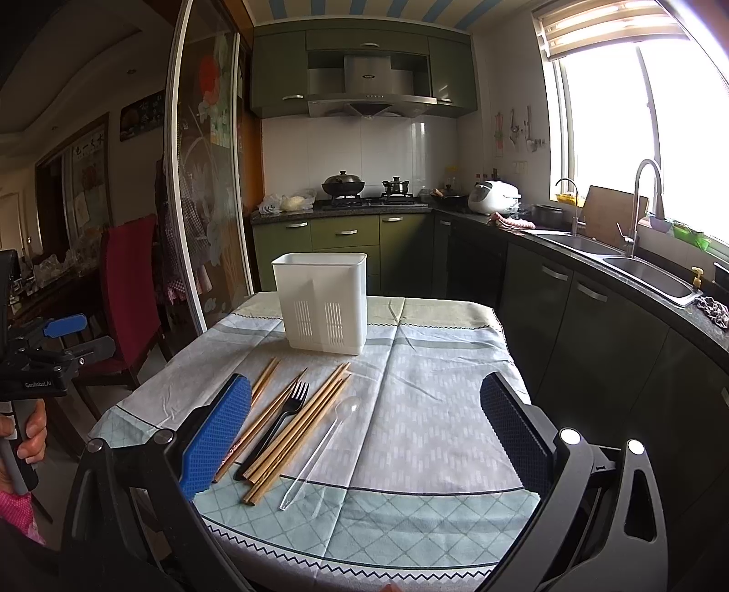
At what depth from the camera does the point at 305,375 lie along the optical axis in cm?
41.3

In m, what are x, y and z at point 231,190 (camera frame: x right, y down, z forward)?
(-0.763, -0.648, 1.427)

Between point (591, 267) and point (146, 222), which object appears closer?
point (591, 267)

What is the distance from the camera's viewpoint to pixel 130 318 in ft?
2.911

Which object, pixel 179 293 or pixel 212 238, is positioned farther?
pixel 179 293

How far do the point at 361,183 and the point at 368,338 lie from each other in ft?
5.549

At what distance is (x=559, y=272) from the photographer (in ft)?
2.566

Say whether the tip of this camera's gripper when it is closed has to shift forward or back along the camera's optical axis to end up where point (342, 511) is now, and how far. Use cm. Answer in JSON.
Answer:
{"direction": "forward", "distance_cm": 8.4}

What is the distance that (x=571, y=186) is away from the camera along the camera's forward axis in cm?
120.5

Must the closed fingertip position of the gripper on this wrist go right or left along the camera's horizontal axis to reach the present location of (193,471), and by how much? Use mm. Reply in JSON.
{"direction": "left", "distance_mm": 51}

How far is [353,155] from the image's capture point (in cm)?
213.8

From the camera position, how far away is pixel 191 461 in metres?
0.061

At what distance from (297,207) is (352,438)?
75.11 inches

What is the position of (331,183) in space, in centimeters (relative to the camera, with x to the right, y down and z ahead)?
(-21.7, -84.2, 188.4)

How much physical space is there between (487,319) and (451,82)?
6.854 ft

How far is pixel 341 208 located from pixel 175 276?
1147 millimetres

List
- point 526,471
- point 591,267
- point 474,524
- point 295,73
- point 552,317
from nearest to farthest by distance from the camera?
point 526,471 → point 474,524 → point 591,267 → point 552,317 → point 295,73

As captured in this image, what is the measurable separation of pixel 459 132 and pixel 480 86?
0.528 metres

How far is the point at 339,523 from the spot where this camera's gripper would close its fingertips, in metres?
0.186

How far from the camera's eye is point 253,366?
0.433 metres

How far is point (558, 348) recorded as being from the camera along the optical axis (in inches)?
31.97

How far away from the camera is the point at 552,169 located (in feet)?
4.150

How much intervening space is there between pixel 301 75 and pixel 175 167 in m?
1.398

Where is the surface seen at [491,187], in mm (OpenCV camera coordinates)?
(765, -673, 1444)

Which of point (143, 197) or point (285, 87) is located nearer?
point (285, 87)

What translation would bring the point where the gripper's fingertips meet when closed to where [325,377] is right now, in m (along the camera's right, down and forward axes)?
(-0.057, 0.079, 0.281)

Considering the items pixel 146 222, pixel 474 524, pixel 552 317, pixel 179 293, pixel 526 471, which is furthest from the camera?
pixel 179 293
